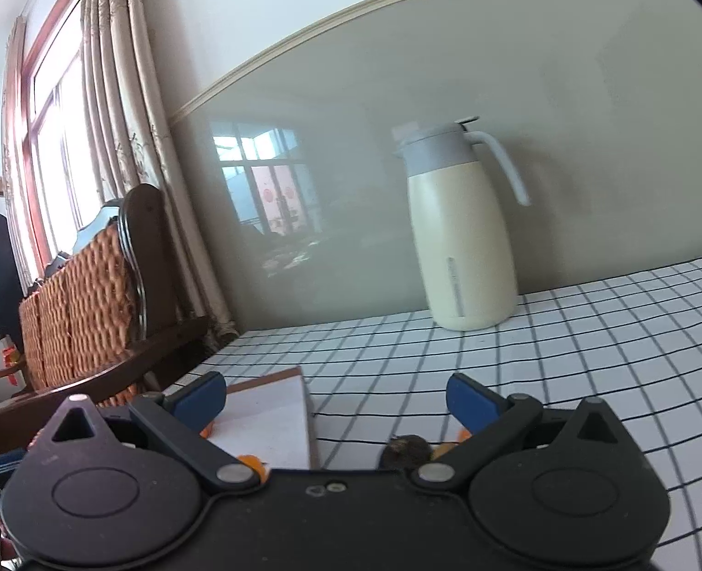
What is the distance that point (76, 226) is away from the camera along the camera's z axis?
45.18 inches

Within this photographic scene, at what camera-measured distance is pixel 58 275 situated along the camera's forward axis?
85.2cm

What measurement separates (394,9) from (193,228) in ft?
2.055

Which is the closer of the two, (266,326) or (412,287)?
(412,287)

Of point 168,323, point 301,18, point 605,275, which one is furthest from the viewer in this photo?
point 168,323

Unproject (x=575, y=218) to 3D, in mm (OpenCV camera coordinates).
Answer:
(362, -110, 454)

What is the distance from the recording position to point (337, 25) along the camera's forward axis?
0.500 m

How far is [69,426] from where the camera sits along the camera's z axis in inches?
2.30

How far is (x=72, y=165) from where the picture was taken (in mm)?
1086

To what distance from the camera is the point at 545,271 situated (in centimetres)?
49.7

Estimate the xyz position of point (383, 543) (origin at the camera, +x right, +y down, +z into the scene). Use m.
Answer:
(0.005, 0.038, 0.040)

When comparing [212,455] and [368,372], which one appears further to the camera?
[368,372]

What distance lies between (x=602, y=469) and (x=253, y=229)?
71.4 centimetres

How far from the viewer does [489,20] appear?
1.321 ft

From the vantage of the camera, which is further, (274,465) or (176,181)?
(176,181)

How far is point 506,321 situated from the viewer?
0.430 m

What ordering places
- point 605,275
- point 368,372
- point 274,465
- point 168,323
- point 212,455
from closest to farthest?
1. point 212,455
2. point 274,465
3. point 368,372
4. point 605,275
5. point 168,323

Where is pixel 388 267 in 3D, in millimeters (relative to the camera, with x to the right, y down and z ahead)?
(66, -32, 605)

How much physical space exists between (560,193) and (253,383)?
523 mm

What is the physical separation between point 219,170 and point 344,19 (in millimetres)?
416

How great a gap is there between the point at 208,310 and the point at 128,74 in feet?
2.199

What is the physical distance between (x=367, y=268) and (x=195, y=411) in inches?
21.00

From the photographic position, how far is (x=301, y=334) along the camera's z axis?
623mm
